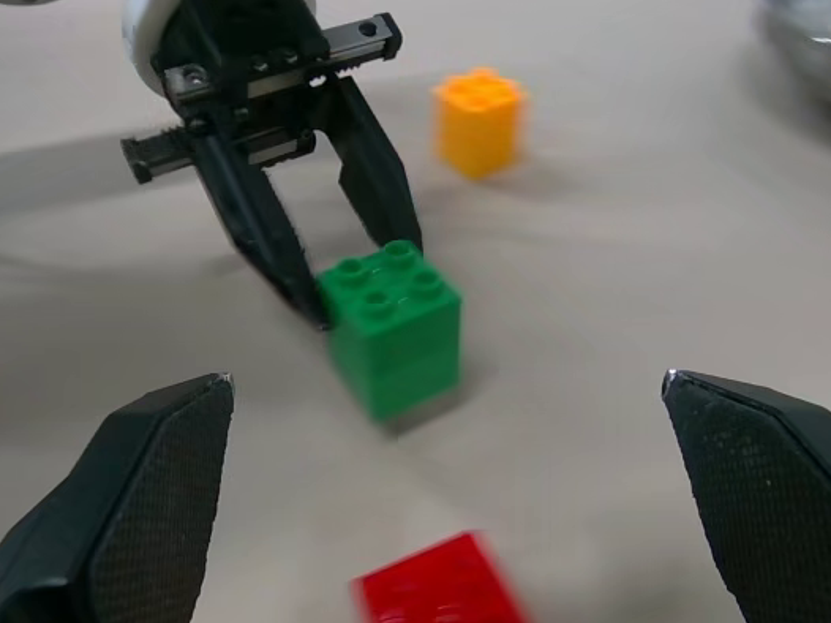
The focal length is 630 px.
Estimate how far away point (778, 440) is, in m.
0.073
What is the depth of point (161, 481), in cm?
7.2
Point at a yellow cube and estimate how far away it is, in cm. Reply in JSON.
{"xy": [481, 119], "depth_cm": 27.8}
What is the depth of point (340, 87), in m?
0.216
